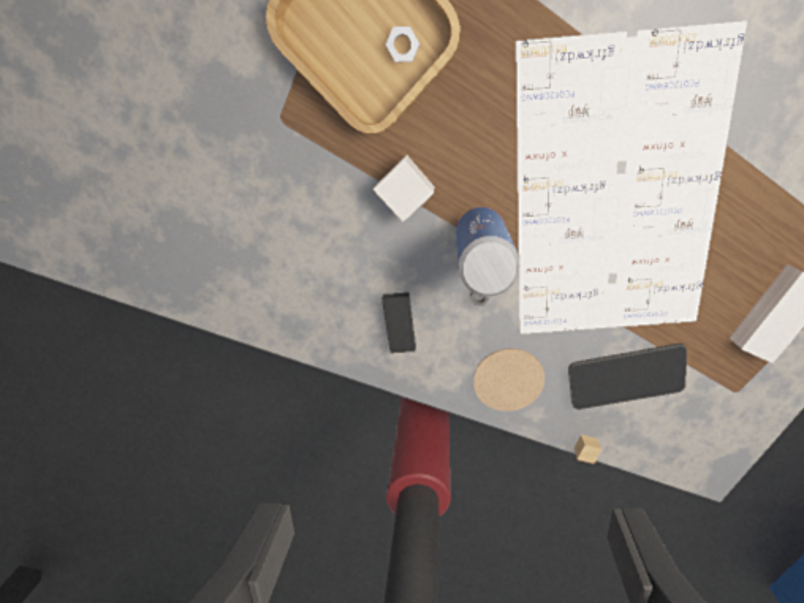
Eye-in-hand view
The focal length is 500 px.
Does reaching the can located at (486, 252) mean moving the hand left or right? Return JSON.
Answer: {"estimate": "right"}
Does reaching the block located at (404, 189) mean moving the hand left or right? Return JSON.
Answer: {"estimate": "left"}
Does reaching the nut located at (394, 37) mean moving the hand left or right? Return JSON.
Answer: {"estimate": "left"}
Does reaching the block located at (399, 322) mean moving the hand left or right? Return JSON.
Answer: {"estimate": "left"}
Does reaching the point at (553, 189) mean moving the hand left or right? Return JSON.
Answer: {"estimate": "right"}
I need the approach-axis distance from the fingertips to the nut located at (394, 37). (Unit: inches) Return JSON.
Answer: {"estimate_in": 16.1}
